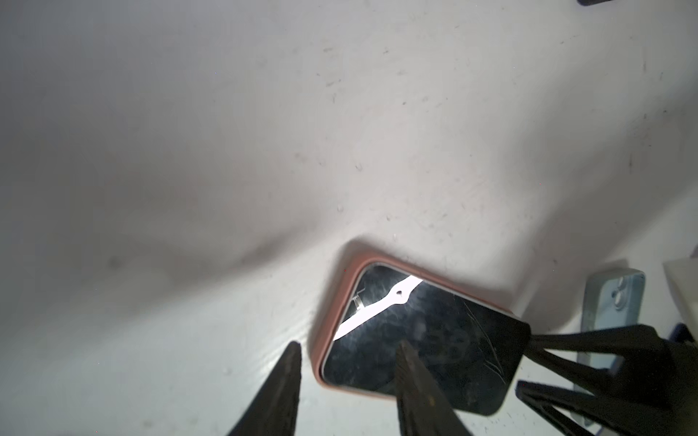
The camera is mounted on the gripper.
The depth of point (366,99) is 131 millimeters.
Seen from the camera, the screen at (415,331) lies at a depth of 150 millimeters.
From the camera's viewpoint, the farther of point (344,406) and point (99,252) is point (344,406).
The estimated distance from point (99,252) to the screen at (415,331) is 161 millimeters.
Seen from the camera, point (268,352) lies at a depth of 133 millimeters.
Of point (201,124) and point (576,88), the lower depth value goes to point (201,124).
